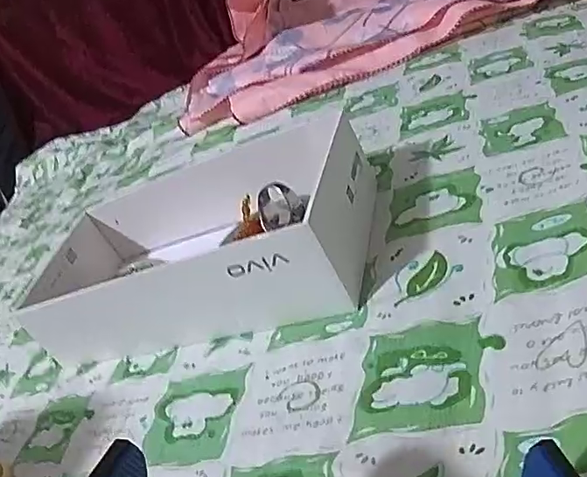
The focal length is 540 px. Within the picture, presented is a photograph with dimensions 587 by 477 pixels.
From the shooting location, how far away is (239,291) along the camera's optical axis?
0.706 ft

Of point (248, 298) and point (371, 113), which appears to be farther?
point (371, 113)

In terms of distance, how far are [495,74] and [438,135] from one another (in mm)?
76

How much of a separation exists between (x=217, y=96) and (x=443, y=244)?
1.252ft

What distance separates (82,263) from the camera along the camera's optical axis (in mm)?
318

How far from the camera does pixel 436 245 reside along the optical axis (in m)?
0.215

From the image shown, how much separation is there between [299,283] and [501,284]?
0.076 metres

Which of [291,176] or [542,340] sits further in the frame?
[291,176]

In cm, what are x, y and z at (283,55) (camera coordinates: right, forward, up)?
(-1.2, 51.5, 18.2)

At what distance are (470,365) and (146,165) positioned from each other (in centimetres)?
39.7

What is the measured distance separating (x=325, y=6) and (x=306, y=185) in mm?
487

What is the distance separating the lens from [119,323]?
24.5 cm

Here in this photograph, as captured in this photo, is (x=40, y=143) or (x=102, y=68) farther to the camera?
(x=40, y=143)

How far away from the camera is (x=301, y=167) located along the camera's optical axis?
0.277 metres

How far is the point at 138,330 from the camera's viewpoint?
0.805 ft

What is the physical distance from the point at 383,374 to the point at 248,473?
5.7 centimetres

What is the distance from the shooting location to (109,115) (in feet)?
2.432

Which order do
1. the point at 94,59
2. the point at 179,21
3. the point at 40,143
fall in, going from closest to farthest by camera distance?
the point at 179,21 → the point at 94,59 → the point at 40,143

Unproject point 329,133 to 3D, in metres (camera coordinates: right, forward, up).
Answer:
(0.017, 0.263, 0.052)

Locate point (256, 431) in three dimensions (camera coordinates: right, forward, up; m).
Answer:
(-0.014, 0.182, -0.068)

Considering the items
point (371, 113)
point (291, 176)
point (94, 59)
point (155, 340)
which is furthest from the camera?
point (94, 59)

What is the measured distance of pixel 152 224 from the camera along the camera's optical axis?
327 millimetres

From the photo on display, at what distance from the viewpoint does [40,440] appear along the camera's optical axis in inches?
9.45
